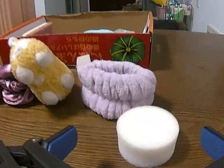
range to the open red cardboard box @ (98, 48) - 32 cm
distance from the lilac fluffy headband @ (113, 85) to the yellow-and-white plush toy @ (42, 72) - 9 cm
the white foam cylinder @ (148, 135) width - 6 cm
